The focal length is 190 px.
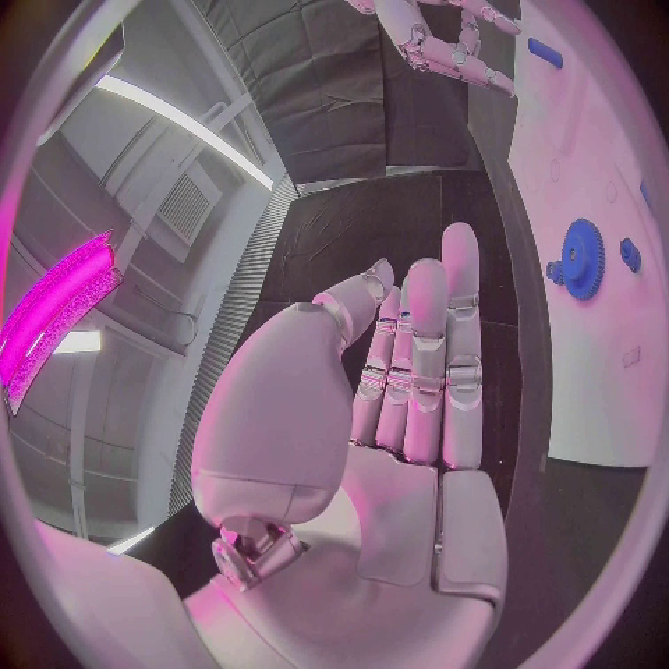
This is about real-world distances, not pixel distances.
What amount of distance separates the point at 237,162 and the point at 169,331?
131.4 centimetres

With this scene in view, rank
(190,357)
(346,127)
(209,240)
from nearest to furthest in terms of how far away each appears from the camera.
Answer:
(346,127) < (190,357) < (209,240)

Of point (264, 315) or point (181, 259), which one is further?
point (181, 259)

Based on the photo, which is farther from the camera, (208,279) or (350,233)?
(208,279)

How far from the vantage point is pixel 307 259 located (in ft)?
3.479

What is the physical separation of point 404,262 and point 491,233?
0.475 meters

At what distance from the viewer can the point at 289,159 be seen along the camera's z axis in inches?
44.24

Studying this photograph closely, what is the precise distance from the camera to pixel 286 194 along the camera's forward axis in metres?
1.561

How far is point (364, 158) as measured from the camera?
1.015m

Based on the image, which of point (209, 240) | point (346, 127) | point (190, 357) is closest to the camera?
point (346, 127)

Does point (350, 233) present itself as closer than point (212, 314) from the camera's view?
Yes

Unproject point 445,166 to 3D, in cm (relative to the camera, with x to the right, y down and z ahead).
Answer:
(68.8, -87.0, 91.2)

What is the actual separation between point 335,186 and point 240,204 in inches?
46.40

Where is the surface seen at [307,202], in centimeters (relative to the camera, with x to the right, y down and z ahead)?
(-22.6, -79.7, 126.9)

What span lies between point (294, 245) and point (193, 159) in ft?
3.962

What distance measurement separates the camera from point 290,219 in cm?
128.1

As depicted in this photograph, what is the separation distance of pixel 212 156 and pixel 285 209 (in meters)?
1.107

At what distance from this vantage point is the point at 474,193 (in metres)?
0.779

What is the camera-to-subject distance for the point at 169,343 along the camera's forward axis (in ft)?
4.080

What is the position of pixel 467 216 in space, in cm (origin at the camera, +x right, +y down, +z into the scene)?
(66.5, -49.0, 76.2)

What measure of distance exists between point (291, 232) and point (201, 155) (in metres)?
1.391

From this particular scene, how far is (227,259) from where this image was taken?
1.445m

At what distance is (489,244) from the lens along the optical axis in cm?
68.5
